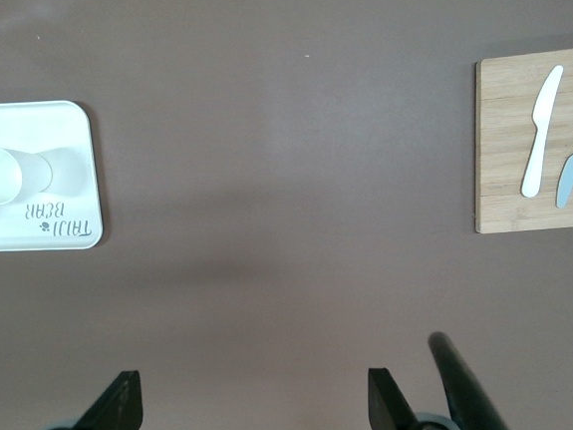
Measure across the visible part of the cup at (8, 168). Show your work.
Actual size ~ 6.9 cm
Edge pixels: (8, 150), (8, 202)
Size in pixels = 202 - 150 = 52 px
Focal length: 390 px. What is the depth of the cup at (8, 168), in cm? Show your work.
Depth = focal length * actual size / size in pixels = 390 * 6.9 / 52 = 51.8 cm
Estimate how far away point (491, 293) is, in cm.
58.6
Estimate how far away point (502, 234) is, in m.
0.567
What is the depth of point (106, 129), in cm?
56.5
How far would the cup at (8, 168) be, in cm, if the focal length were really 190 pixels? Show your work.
Depth = focal length * actual size / size in pixels = 190 * 6.9 / 52 = 25.2 cm
